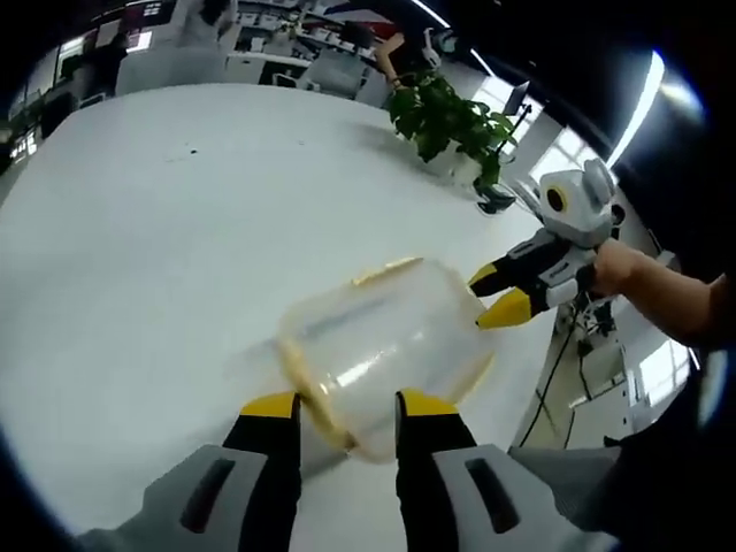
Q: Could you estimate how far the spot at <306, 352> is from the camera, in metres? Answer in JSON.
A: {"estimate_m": 0.188}
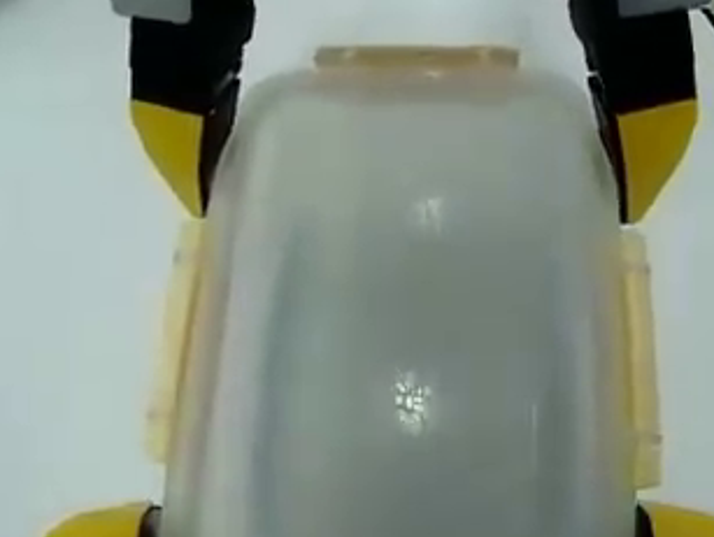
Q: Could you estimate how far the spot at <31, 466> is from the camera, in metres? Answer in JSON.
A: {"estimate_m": 0.179}
